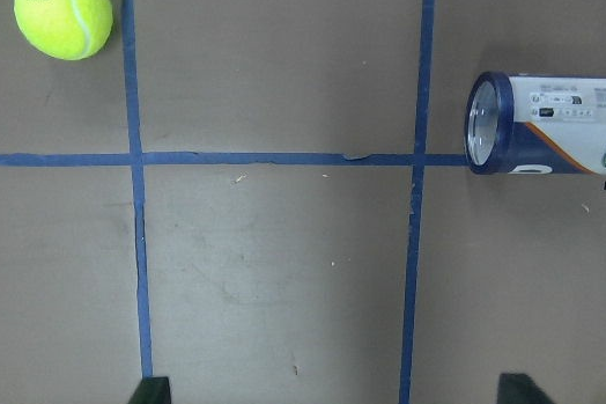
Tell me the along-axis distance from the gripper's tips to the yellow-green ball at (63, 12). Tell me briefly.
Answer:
25 centimeters in the pointing direction.
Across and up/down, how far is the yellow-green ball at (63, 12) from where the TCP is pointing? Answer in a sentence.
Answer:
Move 18 centimeters to the left and 16 centimeters up to align with the yellow-green ball at (63, 12).
